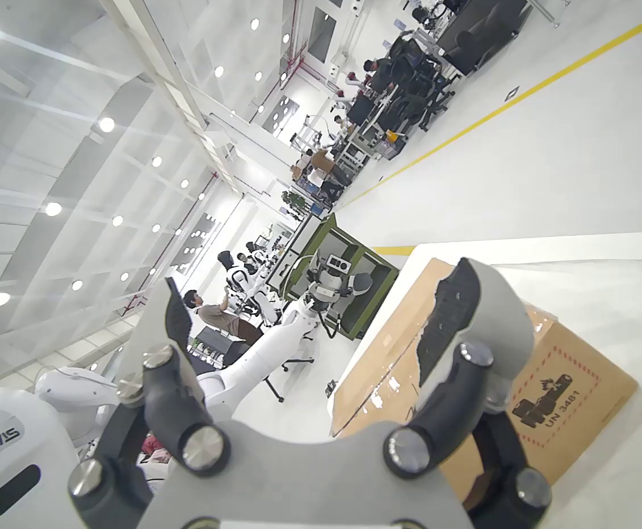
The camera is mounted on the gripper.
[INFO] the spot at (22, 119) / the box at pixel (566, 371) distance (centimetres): 520
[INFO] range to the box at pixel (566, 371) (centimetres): 23
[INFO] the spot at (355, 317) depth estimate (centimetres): 202
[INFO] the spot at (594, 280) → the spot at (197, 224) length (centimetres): 775
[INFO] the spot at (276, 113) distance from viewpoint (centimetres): 711
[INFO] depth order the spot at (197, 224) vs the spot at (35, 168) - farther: spot at (197, 224)
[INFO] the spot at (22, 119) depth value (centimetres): 300
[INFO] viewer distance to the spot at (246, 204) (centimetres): 703
